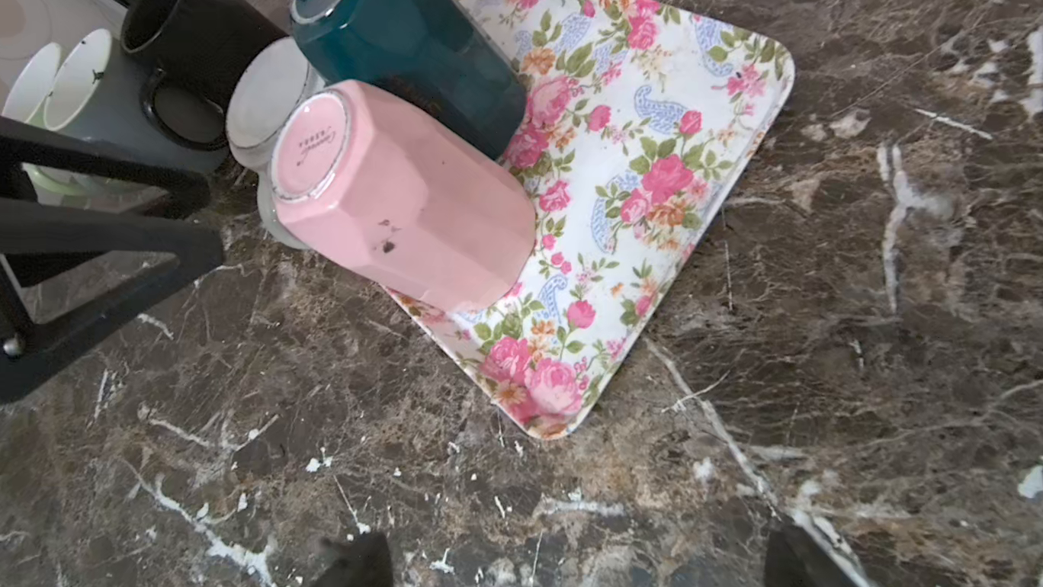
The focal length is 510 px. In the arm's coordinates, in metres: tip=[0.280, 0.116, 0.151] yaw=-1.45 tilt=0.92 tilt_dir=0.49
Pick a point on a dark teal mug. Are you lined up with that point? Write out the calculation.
Dark teal mug: at (381, 28)
Where the gripper would land if it went straight down: (721, 511)
Offset right in the picture ≈ -0.116 m
Offset up in the picture ≈ 0.195 m
Picture right, in the arm's axes = (cos(yaw), sin(yaw)) = (cos(-1.45), sin(-1.45)) = (0.121, -0.993)
Picture up, in the arm's axes = (-sin(yaw), cos(yaw)) = (0.993, 0.121)
Move = offset right × picture right + offset up × picture up = -0.116 × (0.121, -0.993) + 0.195 × (0.993, 0.121) = (0.180, 0.139) m
Goal = tip + move = (0.280, 0.116) + (0.180, 0.139) = (0.460, 0.255) m
Length of the move = √(0.180² + 0.139²) = 0.227 m
Lined up (within 0.02 m)? 0.227 ≥ 0.02, so no
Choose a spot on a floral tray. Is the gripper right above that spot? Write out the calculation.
Floral tray: at (656, 88)
Where the gripper would land if it went straight down: (721, 511)
Offset right in the picture ≈ -0.014 m
Offset up in the picture ≈ 0.200 m
Picture right, in the arm's axes = (cos(yaw), sin(yaw)) = (cos(-1.45), sin(-1.45)) = (0.121, -0.993)
Picture up, in the arm's axes = (-sin(yaw), cos(yaw)) = (0.993, 0.121)
Move = offset right × picture right + offset up × picture up = -0.014 × (0.121, -0.993) + 0.200 × (0.993, 0.121) = (0.197, 0.038) m
Goal = tip + move = (0.280, 0.116) + (0.197, 0.038) = (0.477, 0.154) m
Length of the move = √(0.197² + 0.038²) = 0.201 m
Lined up (within 0.02 m)? 0.201 ≥ 0.02, so no
